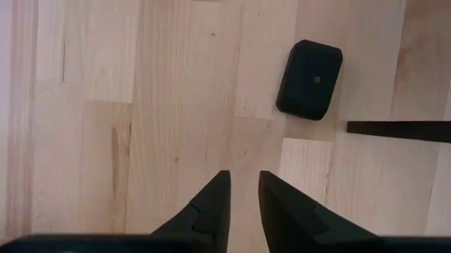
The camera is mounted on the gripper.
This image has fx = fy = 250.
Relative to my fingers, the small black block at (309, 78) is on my right.
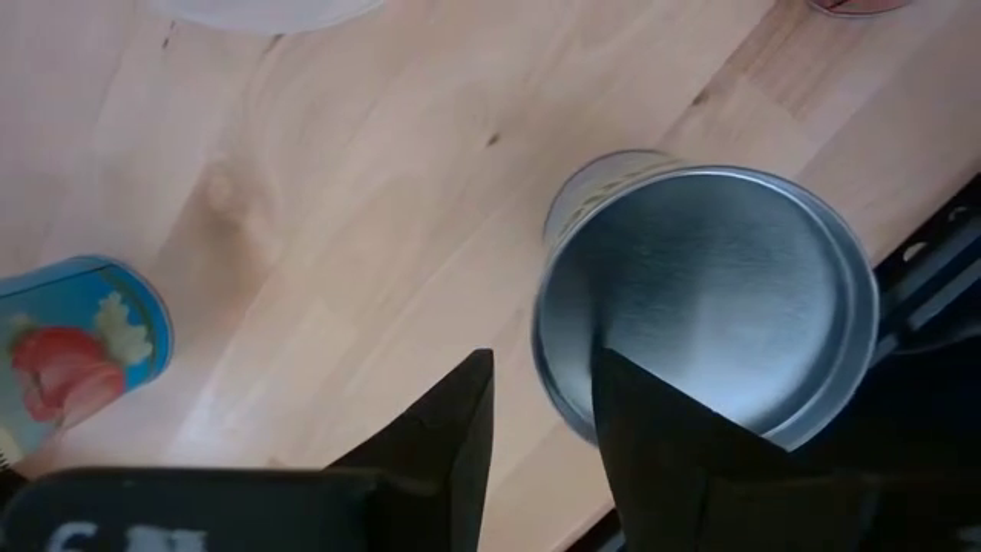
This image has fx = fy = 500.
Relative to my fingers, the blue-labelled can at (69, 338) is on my left.
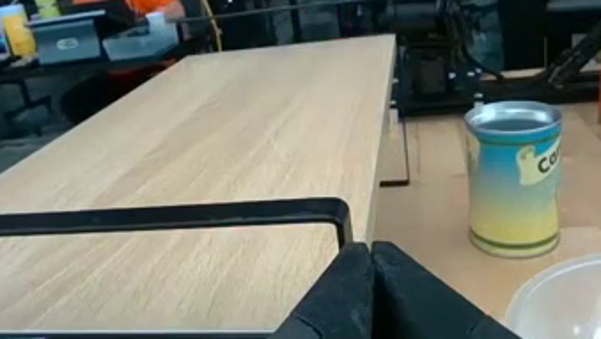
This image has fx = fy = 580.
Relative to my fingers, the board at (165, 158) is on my left.
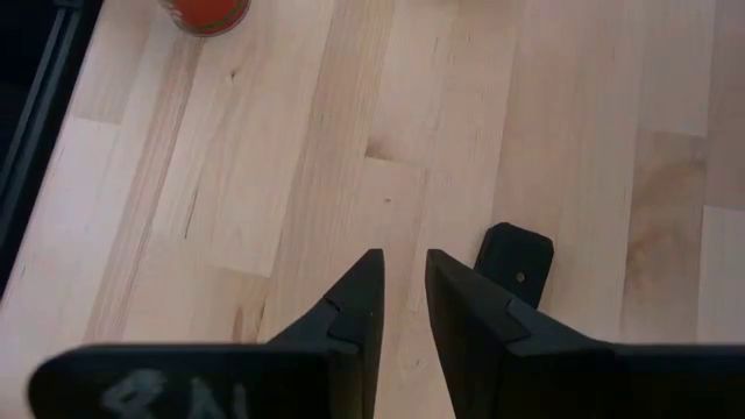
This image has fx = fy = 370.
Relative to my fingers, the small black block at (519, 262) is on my right.
